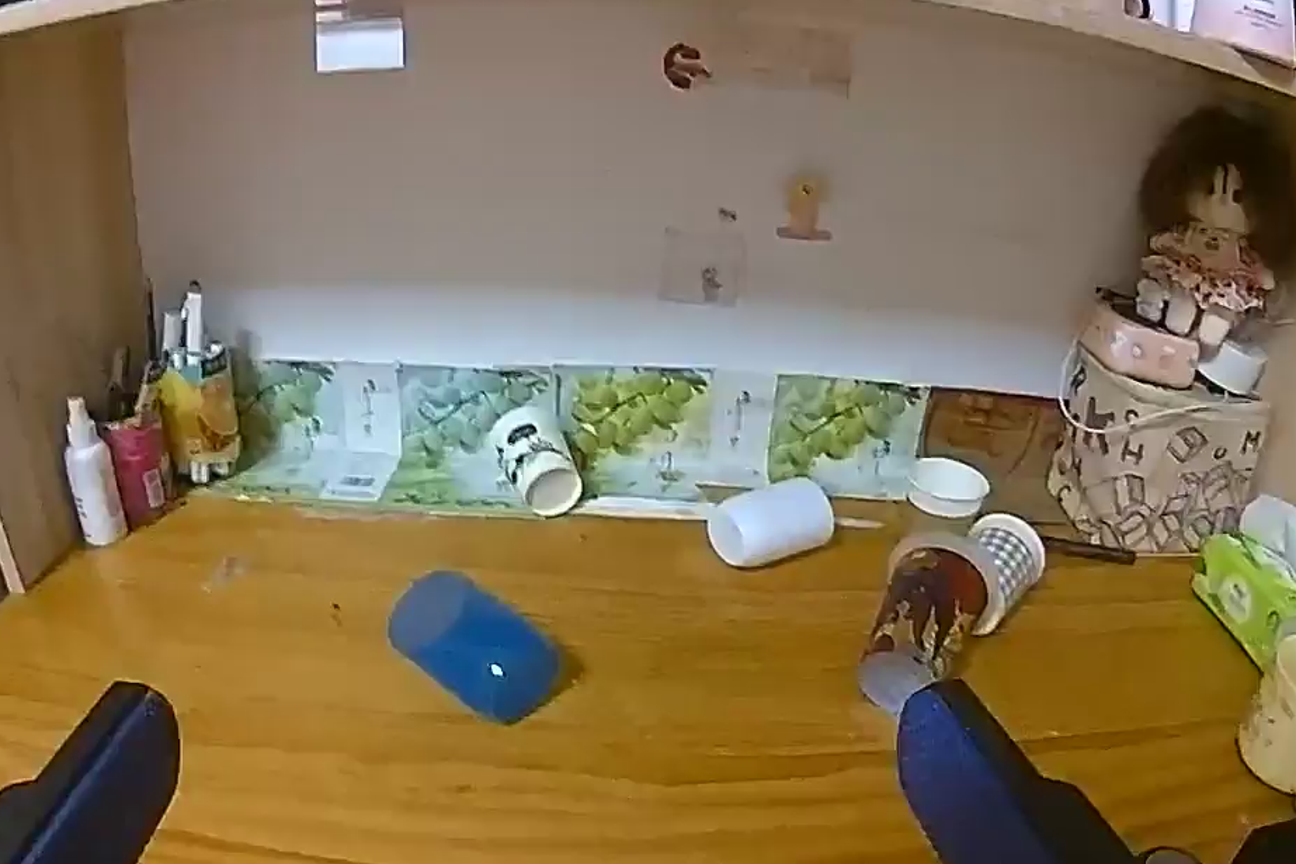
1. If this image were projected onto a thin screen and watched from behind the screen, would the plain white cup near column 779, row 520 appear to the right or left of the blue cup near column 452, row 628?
left
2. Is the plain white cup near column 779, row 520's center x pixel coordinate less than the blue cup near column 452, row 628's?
no
